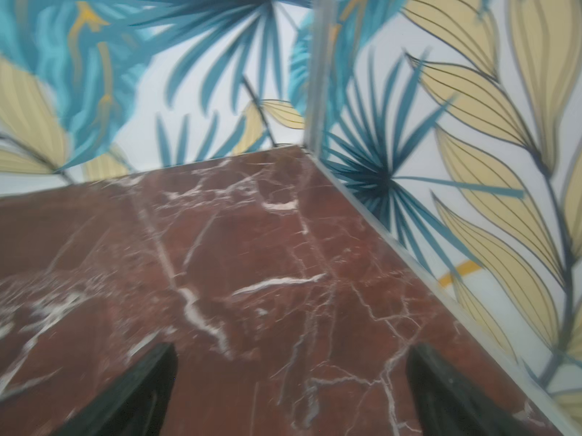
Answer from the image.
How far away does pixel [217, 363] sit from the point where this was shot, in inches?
Close to 10.4 in.

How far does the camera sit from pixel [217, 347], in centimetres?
Roughly 27.7 cm from the viewpoint.

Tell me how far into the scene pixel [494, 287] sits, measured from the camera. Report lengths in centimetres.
Approximately 32.8 cm.

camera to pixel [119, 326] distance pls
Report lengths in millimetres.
I'd say 286 mm.

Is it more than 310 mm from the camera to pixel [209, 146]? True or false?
True.

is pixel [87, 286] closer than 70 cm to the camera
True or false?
True.

